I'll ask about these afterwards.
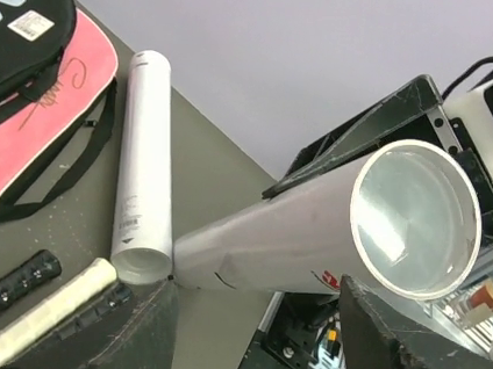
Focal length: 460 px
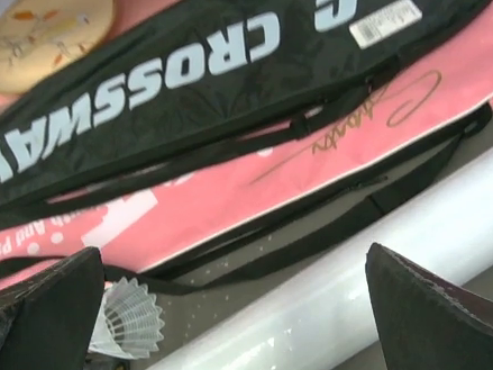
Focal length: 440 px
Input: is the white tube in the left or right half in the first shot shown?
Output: left
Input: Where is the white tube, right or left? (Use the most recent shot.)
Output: right
